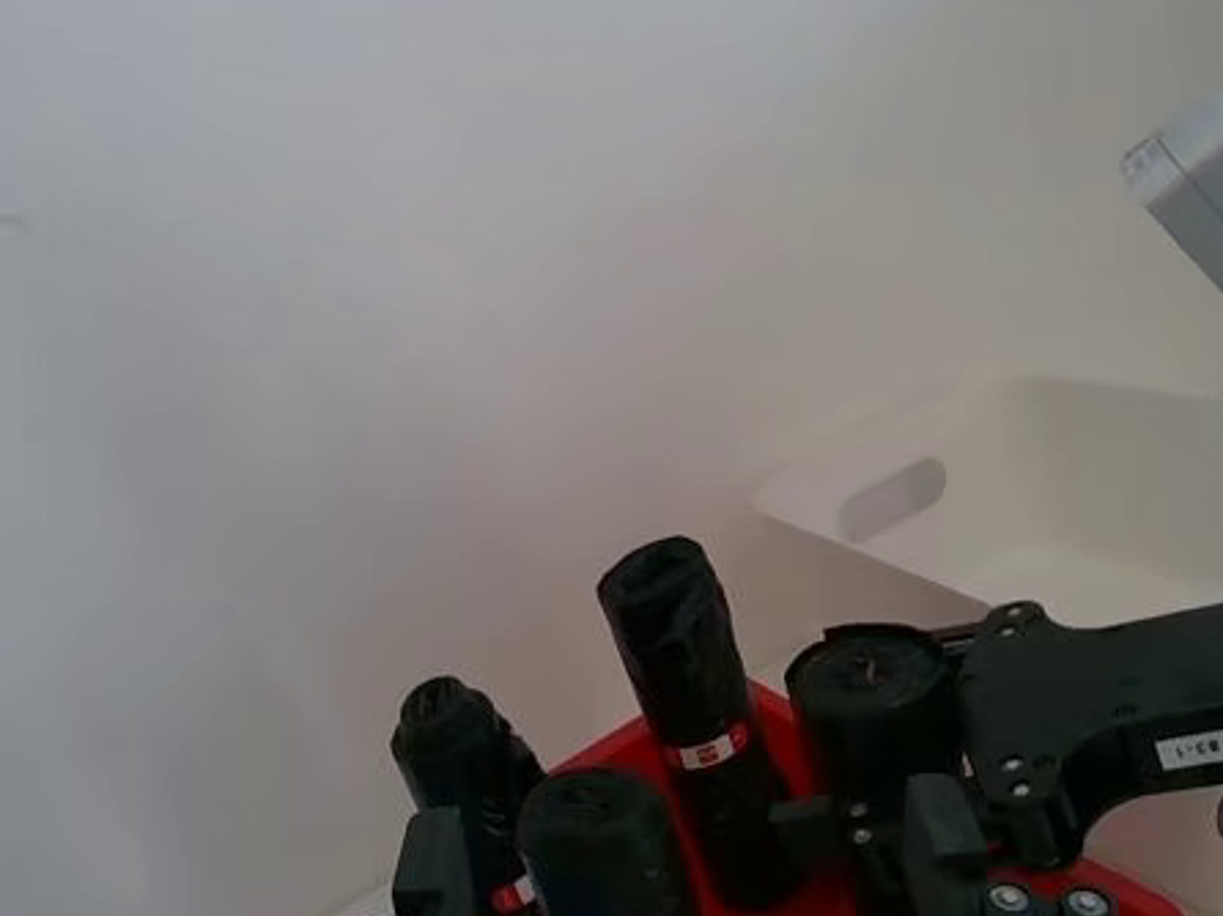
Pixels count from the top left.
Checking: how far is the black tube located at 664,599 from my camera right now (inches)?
I'd estimate 15.5 inches.
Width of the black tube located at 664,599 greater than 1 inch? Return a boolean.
True
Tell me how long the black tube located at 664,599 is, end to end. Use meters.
Probably 0.155 meters.
